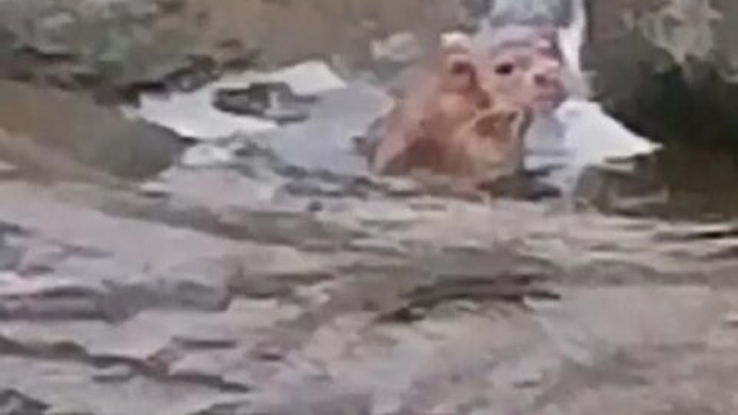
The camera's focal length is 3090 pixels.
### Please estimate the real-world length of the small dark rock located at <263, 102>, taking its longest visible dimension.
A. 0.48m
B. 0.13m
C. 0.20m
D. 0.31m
B.

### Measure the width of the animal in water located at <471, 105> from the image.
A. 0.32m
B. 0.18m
B.

